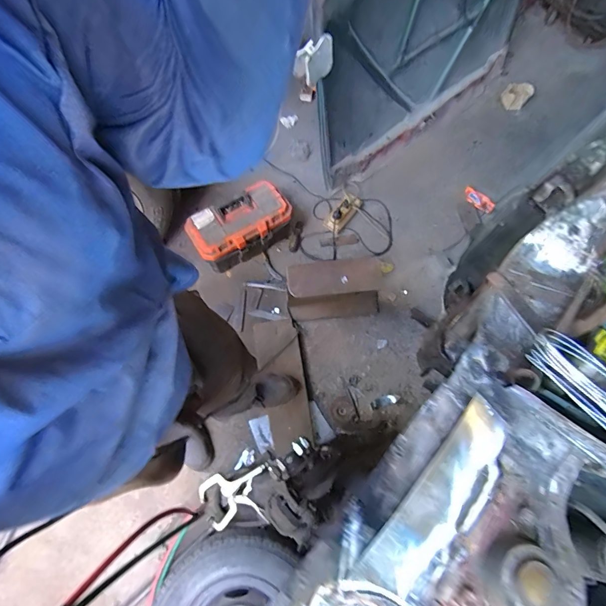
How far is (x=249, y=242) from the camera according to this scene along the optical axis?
1.467m

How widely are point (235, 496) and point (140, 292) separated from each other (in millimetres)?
1104

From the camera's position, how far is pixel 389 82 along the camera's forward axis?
58.93 inches

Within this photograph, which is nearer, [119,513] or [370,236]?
[119,513]

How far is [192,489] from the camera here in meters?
1.318

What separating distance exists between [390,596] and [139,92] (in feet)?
1.506

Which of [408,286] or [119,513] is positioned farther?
[408,286]

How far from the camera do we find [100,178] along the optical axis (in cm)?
26.3

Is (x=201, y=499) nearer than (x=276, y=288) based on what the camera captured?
Yes

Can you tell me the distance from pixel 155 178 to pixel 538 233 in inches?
21.66

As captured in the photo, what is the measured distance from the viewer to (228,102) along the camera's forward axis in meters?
0.289

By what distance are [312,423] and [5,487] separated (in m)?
1.170

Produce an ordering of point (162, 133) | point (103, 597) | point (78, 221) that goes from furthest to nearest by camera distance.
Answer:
point (103, 597), point (162, 133), point (78, 221)

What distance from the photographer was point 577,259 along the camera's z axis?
21.84 inches

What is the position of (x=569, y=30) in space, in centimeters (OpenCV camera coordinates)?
(147.0, -150.5, 208.1)

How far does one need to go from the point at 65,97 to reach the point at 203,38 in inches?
4.03

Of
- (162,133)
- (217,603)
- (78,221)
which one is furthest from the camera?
(217,603)

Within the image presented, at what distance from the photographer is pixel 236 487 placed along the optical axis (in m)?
1.261

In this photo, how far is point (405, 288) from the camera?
62.21 inches

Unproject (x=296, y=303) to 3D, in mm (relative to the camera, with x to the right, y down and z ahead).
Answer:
(-26, 0, 1536)

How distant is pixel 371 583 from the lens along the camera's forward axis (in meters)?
0.337

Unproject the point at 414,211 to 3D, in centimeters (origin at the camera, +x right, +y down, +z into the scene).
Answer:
(51.3, -42.1, 173.3)

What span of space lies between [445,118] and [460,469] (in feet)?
6.026
